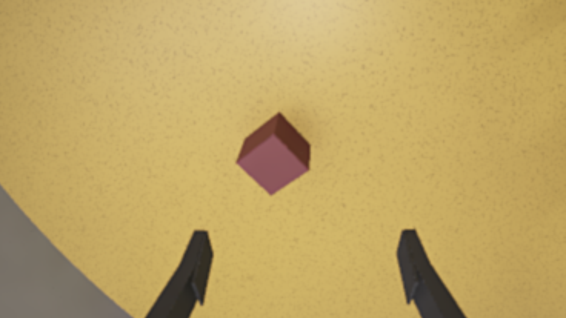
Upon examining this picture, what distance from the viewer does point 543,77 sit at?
15.9cm

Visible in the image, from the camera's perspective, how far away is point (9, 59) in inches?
7.14

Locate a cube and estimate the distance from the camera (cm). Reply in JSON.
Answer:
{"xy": [274, 154], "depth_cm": 17.0}

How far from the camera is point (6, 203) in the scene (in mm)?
481

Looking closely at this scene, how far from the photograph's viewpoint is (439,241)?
22.5cm

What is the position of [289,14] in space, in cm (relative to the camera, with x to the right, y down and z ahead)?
(0.3, -6.6, 16.0)

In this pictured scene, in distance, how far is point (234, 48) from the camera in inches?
6.72

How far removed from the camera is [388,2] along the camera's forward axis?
15.2cm

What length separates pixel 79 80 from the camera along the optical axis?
0.611 ft

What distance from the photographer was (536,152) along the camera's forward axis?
0.18 m
